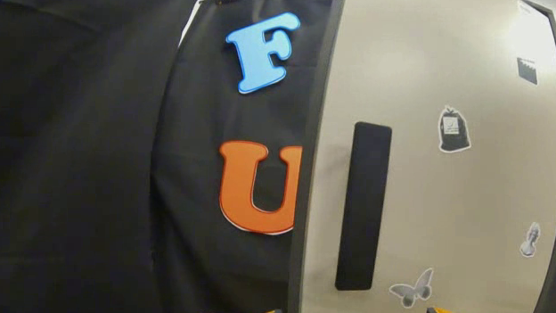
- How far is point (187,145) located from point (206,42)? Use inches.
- Best guess: 19.3 in.
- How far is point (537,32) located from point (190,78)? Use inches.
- Best guess: 41.4 in.
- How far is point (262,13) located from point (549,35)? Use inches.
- Best guess: 42.0 in.
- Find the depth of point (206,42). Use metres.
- Point (206,42) sits about 1.071 m away.
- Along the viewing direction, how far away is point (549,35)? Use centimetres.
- Depth: 26.3 cm.
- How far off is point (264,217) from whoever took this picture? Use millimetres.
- Point (264,217) sits about 860 mm away.
